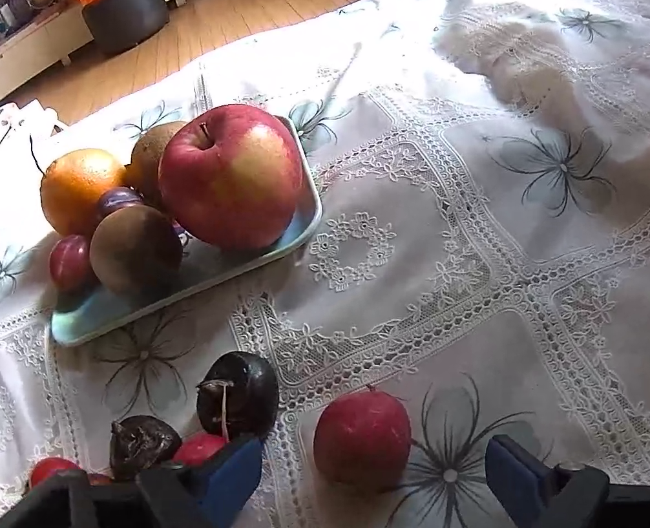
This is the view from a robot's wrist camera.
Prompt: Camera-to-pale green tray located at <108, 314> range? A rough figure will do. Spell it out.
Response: Eleven inches.

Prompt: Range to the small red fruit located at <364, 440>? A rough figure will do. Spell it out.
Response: Seven inches.

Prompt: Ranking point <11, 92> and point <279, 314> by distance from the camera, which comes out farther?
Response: Point <11, 92>.

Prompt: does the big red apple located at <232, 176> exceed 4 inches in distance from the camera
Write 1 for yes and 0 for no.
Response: 1

